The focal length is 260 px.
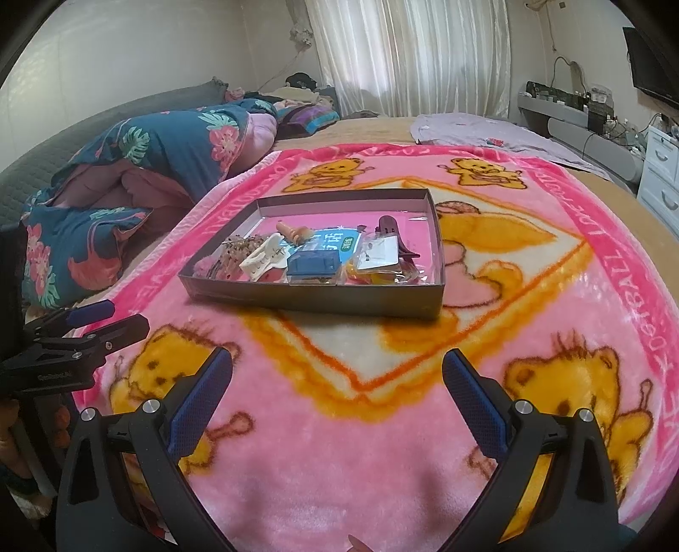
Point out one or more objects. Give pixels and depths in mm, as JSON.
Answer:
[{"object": "shallow grey box", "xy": [314, 299], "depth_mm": 240}, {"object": "pink bear blanket", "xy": [340, 467], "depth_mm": 137}, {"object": "folded floral quilt", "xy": [136, 178], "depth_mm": 503}, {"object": "blue jewelry case", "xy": [314, 262], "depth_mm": 218}, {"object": "dark clip", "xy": [392, 228], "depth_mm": 323}]

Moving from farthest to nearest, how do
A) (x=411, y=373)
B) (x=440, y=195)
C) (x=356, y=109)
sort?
(x=356, y=109)
(x=440, y=195)
(x=411, y=373)

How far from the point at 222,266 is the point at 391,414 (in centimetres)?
26.6

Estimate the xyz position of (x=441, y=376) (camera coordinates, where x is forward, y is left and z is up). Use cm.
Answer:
(17.8, -8.0, -7.5)

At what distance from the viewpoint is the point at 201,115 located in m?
0.544

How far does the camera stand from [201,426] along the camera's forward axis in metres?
0.074

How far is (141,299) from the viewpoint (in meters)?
0.329

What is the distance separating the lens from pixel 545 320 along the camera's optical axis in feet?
0.628

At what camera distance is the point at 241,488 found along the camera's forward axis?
0.132 meters

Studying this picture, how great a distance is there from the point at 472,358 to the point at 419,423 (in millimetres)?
71

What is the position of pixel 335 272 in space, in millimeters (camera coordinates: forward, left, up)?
(220, 1, 5)

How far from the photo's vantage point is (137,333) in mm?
138

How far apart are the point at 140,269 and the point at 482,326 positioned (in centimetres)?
55.9

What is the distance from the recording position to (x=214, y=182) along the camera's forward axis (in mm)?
583

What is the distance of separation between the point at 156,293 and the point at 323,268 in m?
0.294

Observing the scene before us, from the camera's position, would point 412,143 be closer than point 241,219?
No

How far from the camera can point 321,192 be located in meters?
0.415

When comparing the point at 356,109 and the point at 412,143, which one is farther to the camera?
the point at 356,109
